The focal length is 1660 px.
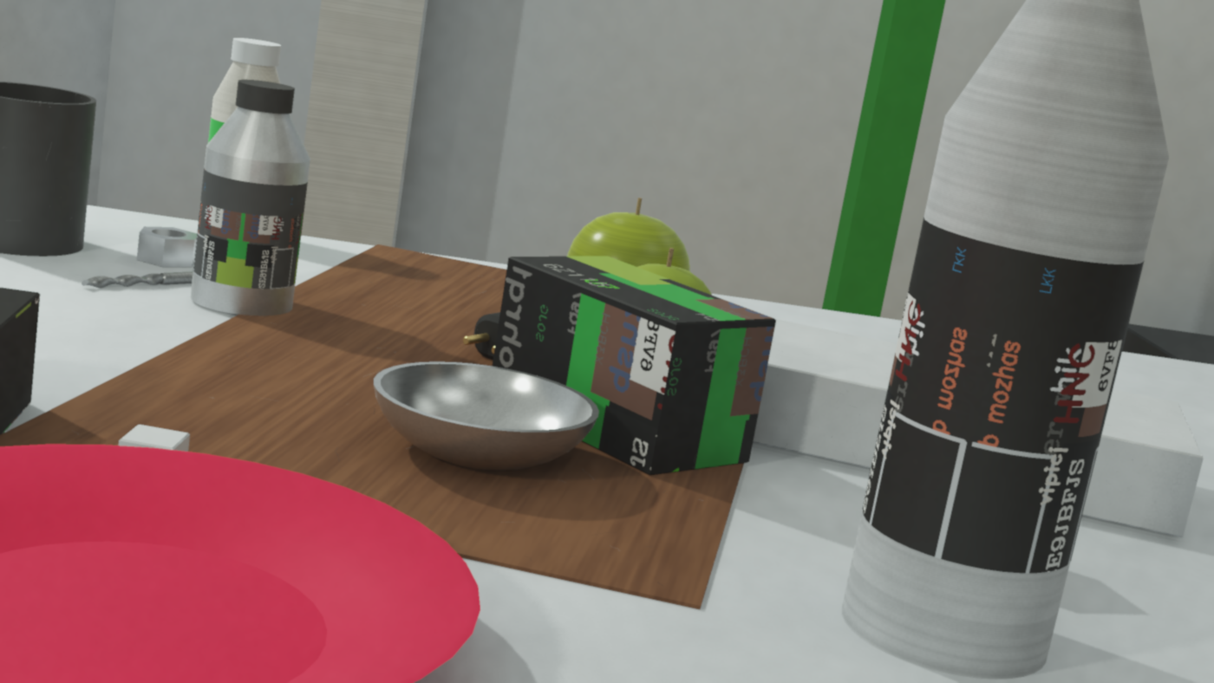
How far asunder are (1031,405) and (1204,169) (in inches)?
123.13

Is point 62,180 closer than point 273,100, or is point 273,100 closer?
point 273,100

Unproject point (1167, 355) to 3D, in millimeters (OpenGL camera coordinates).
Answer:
(1069, -27, -3157)

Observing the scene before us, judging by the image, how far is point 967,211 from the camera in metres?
0.55

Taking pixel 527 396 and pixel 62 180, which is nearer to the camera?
pixel 527 396

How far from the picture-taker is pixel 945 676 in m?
0.57

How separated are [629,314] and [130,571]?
0.27 metres

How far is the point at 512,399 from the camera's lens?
758 mm

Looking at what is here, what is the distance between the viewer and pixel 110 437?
2.186 ft

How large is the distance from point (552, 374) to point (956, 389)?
261mm

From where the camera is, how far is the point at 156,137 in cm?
443.3

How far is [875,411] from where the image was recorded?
2.598ft

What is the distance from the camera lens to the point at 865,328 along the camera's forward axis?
112.6cm

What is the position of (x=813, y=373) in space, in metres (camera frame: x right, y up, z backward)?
(0.099, -0.015, -0.796)

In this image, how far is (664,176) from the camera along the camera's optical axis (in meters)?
3.91

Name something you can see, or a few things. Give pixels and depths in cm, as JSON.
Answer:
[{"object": "bottle", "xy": [251, 206], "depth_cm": 87.3}]

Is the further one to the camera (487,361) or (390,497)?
(487,361)

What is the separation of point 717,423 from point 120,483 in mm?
279
